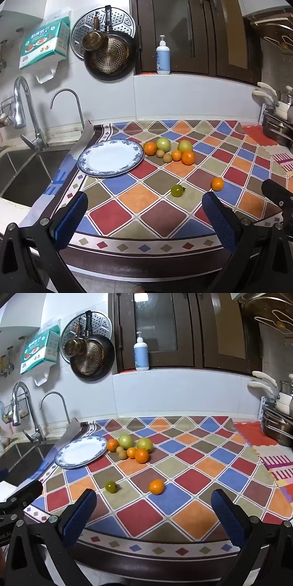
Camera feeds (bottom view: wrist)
lens-to-bench located at (197, 473) distance: 33.4 centimetres
camera depth of pixel (139, 410): 63.9 centimetres
pixel (201, 359) depth from viewpoint: 54.6 centimetres
